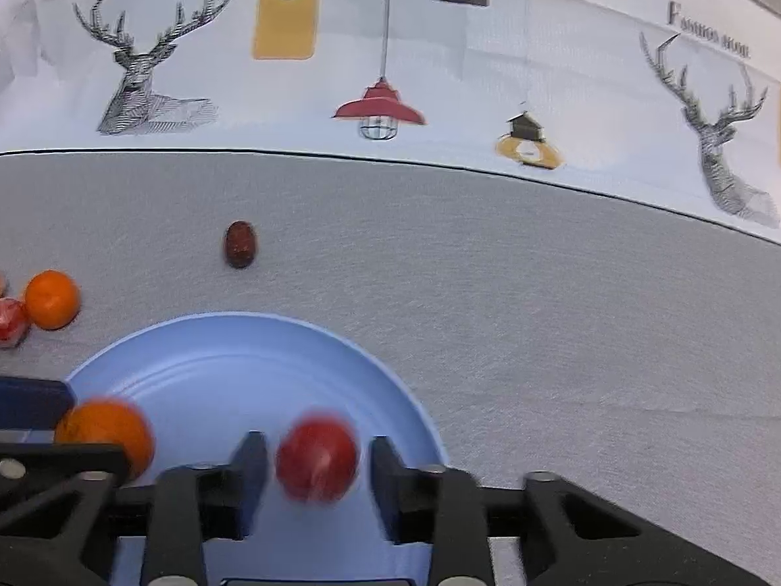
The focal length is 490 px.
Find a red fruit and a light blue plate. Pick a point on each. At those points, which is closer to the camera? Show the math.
Red fruit: at (317, 452), depth ~ 16.6 cm
Light blue plate: at (208, 378), depth ~ 25.1 cm
Compare the depths: 16.6 < 25.1
Answer: red fruit
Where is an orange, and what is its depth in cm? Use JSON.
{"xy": [50, 297], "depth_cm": 26.8}
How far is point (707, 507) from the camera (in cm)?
19.6
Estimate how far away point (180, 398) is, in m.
0.245
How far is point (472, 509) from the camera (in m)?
0.079
